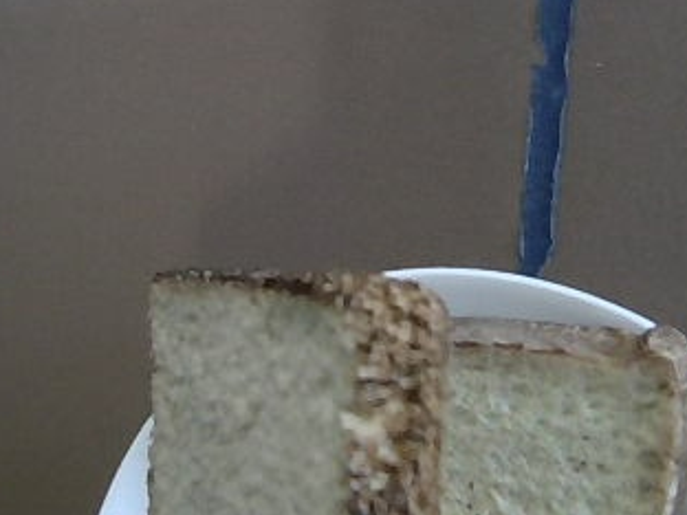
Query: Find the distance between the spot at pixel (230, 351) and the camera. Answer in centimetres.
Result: Approximately 12.6 centimetres.
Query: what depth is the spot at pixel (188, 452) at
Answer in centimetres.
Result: It's roughly 13.6 centimetres from the lens.
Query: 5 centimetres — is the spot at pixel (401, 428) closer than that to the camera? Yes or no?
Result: No.
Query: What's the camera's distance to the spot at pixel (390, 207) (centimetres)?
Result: Close to 29.0 centimetres.
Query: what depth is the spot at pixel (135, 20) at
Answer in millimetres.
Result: Looks like 337 millimetres.
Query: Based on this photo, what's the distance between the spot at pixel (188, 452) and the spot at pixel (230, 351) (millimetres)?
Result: Straight line: 18 millimetres.
